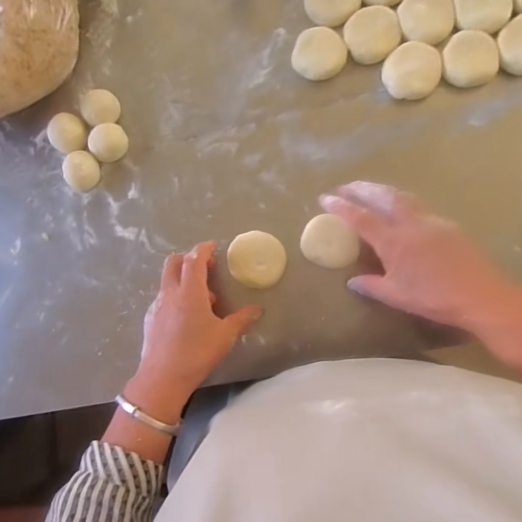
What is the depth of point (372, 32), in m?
0.456
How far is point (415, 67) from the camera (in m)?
0.446
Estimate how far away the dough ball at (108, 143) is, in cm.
50.0
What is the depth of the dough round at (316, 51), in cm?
47.5
